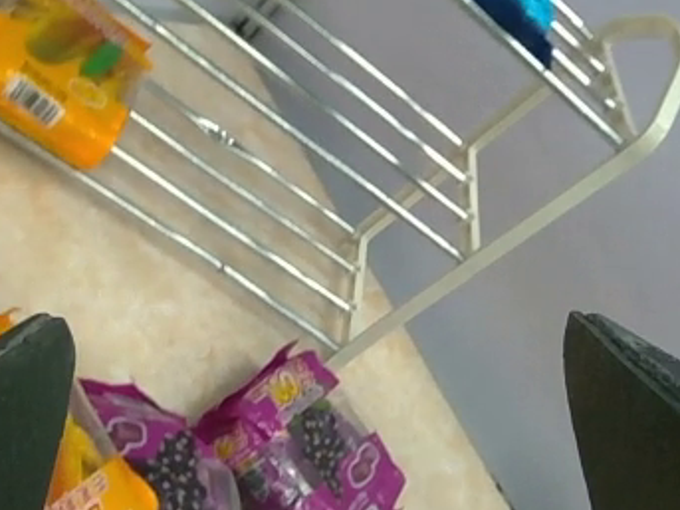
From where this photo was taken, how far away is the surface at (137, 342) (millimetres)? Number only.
692
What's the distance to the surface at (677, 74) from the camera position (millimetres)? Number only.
637
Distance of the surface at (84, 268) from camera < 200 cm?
yes
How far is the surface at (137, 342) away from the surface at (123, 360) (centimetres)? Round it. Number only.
2
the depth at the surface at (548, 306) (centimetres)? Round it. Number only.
93
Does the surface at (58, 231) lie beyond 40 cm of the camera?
yes
